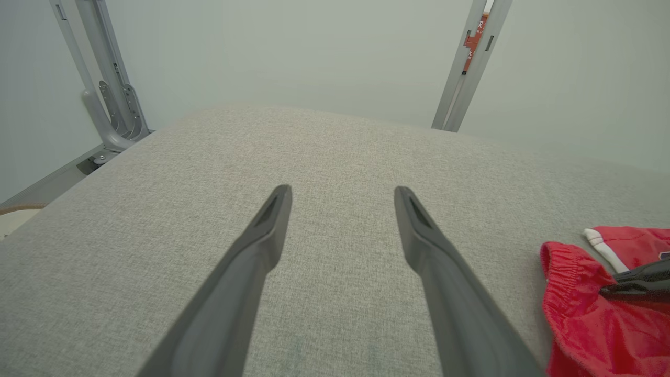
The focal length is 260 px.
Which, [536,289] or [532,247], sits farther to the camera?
[532,247]

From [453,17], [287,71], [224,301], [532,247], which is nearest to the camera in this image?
[224,301]

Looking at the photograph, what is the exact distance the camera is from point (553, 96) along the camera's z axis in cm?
64.1

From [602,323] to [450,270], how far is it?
19.5 centimetres

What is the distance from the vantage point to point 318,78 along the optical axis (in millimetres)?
725

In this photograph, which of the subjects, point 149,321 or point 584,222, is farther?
point 584,222

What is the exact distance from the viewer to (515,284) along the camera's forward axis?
0.203 meters

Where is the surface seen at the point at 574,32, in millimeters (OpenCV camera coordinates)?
(551, -338, 557)

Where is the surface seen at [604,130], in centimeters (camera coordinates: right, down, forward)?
(73.7, -13.5, 66.3)

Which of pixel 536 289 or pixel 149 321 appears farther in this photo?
pixel 536 289

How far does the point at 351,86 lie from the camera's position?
0.724 m

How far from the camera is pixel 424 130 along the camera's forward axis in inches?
17.07

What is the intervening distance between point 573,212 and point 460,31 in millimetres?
513

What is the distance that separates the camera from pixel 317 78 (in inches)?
28.55

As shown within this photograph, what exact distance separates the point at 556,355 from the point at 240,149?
13.62 inches

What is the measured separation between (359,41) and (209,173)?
54.7cm

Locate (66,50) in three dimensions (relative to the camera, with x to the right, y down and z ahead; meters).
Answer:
(-0.720, -0.349, 0.643)

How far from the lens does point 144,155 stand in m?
0.315

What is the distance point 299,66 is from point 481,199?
0.609m

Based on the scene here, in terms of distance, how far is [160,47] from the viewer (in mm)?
741

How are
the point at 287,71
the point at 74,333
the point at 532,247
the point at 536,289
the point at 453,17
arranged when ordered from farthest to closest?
the point at 287,71, the point at 453,17, the point at 532,247, the point at 536,289, the point at 74,333

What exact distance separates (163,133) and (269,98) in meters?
0.452

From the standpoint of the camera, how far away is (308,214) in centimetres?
24.2
